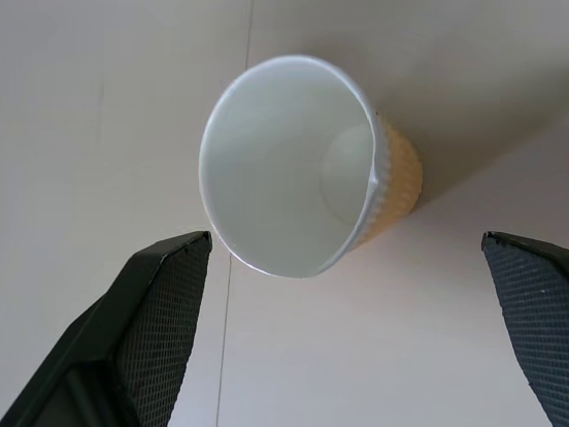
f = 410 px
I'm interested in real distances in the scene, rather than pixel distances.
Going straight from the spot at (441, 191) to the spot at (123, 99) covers 0.255 m.
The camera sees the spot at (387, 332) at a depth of 0.218 m.
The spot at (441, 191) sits 0.198 m from the camera.
